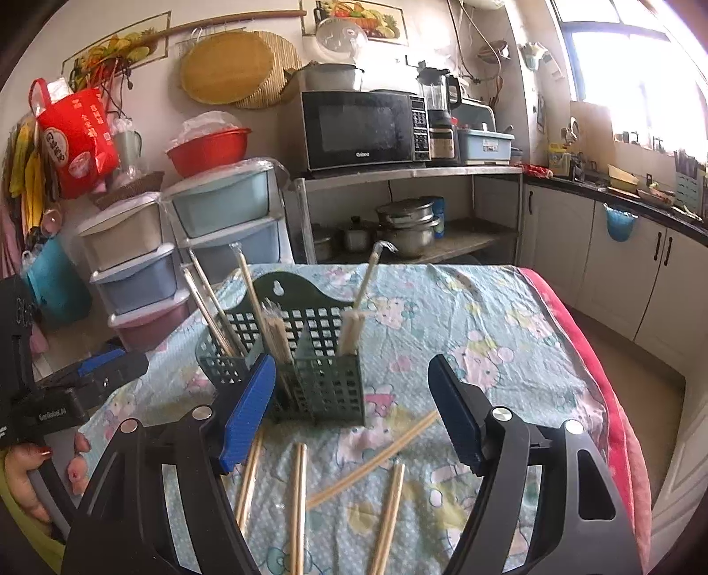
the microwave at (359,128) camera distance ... 74.9 cm
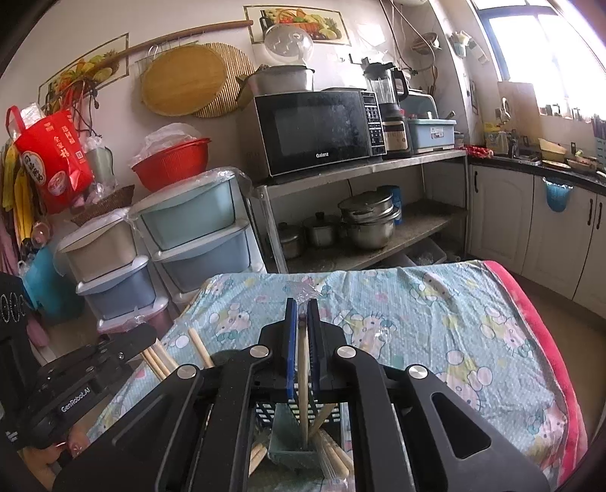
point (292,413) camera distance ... 20.3 cm
